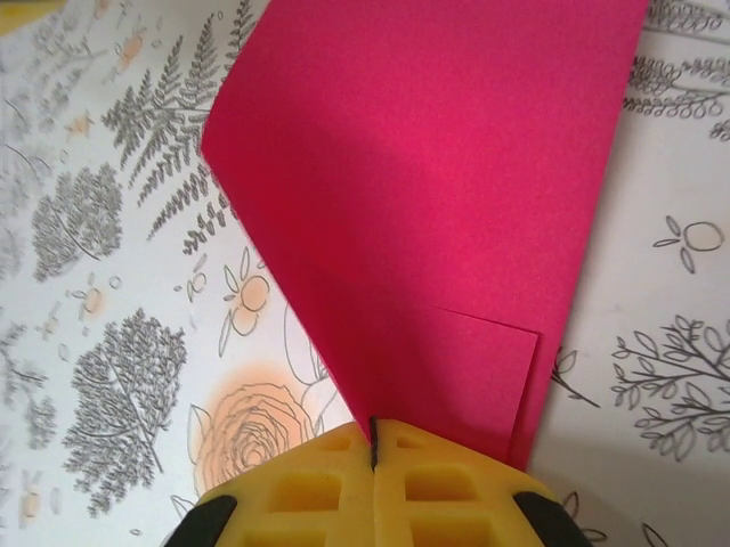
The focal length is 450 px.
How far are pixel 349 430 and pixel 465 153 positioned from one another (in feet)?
0.213

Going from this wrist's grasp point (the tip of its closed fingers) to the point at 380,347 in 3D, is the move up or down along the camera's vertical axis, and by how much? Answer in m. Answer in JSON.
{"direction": "up", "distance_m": 0.019}

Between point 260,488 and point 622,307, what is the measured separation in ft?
0.232

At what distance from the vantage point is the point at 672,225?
82mm

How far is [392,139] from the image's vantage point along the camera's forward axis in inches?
4.32

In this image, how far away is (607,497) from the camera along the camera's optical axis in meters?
0.076

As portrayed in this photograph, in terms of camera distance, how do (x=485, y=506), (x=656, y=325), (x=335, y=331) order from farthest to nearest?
(x=335, y=331)
(x=656, y=325)
(x=485, y=506)

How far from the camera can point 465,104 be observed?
0.104 m

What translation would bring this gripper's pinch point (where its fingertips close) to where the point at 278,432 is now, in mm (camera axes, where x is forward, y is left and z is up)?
(19, 24, -5)

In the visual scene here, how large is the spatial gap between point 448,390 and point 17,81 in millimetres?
318

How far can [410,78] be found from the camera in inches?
4.37

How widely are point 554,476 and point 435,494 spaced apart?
0.026 meters

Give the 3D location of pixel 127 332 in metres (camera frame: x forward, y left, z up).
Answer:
(0.152, 0.083, -0.020)

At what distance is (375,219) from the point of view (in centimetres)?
10.8

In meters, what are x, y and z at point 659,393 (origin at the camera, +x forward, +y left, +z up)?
(0.077, -0.051, -0.021)

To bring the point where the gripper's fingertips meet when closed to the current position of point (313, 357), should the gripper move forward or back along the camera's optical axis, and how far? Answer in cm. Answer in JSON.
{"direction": "forward", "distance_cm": 2.0}

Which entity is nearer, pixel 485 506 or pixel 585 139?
pixel 485 506

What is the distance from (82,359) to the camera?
161 millimetres

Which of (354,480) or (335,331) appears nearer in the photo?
(354,480)

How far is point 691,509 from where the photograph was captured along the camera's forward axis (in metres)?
0.071

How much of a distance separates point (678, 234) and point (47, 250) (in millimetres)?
229

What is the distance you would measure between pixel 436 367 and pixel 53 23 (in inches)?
12.28

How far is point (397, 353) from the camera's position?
9.9 centimetres

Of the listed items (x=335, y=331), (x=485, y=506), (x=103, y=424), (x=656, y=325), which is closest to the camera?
(x=485, y=506)

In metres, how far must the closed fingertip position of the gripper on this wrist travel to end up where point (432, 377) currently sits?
0.018

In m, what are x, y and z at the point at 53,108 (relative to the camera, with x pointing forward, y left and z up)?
(0.231, 0.165, 0.086)
